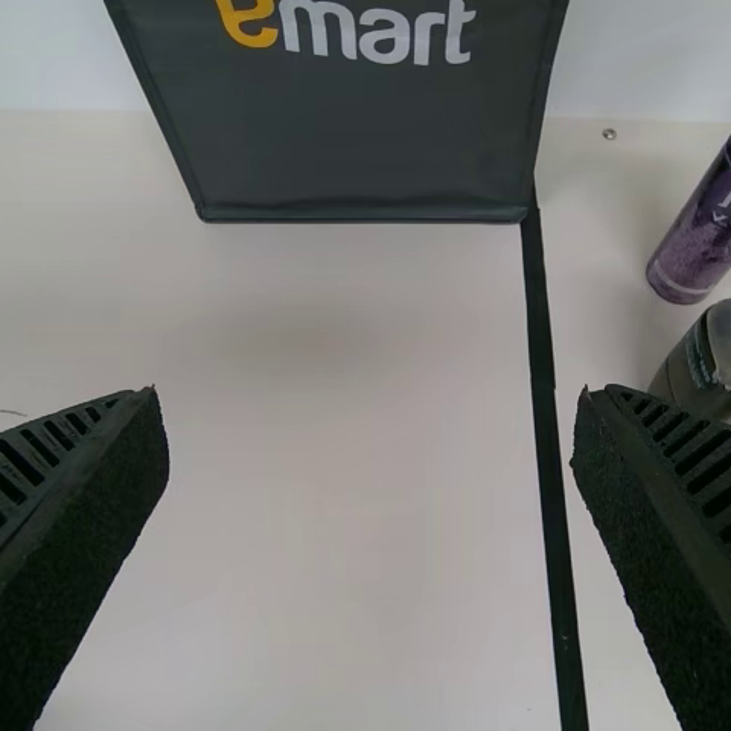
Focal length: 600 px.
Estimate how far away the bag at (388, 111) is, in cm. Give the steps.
Actual size ~ 27.9 cm
Edges: (154, 111), (542, 111)
Apparent size = 542 - 154 = 388 px
Distance from the camera = focal length * actual size / apparent size = 600 * 27.9 / 388 = 43.1 cm
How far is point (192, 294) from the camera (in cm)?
50.0
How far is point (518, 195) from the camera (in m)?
0.512
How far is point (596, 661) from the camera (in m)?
0.389
